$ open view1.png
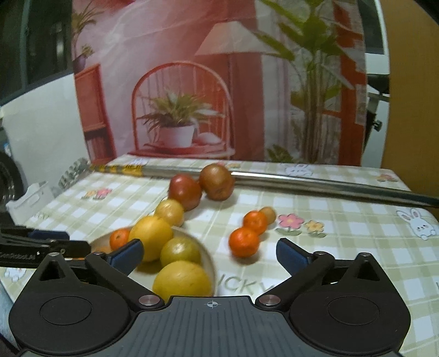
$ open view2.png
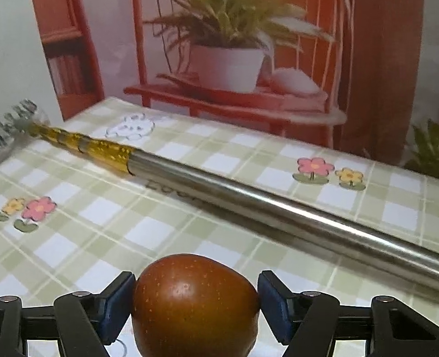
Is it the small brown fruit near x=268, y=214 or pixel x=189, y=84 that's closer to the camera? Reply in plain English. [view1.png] Measured from the camera, the closer of the small brown fruit near x=268, y=214 and pixel x=189, y=84 is the small brown fruit near x=268, y=214.
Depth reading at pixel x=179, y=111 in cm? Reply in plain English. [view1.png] The distance from the camera to pixel x=179, y=111 is 71.8 centimeters.
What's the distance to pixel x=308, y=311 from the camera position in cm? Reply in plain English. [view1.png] The distance from the camera to pixel x=308, y=311 comes out to 4.7 centimeters.
